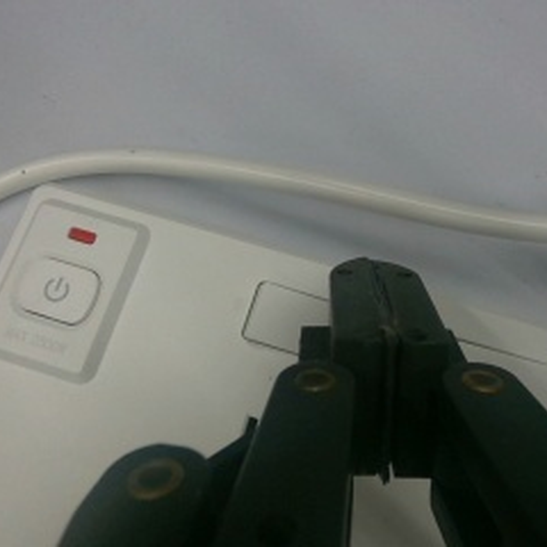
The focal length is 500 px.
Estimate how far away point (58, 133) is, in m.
0.153
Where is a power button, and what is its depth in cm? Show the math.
Location: (58, 286)
Endpoints: (48, 318), (67, 262)
Span in the image = √((67 - 48)² + (318 - 262)²) = 59 px
True span ≈ 1.3 cm
Distance from the camera = focal length · true span / span in the image = 500 · 1.3 / 59 = 11.0 cm
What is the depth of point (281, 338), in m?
0.112
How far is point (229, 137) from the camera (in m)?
0.152
